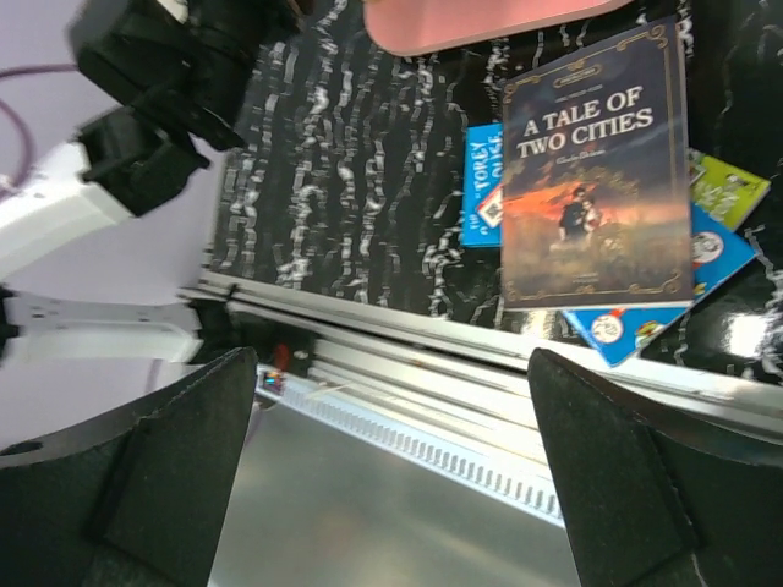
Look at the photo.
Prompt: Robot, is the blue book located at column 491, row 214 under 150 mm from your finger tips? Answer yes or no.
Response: no

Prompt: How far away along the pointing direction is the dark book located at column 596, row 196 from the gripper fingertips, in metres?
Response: 0.222 m

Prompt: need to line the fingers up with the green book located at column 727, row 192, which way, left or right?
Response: right

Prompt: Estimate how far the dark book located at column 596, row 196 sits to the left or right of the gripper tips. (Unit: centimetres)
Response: 16.0 cm right

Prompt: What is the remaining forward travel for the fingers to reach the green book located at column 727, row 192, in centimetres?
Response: 21.1 cm

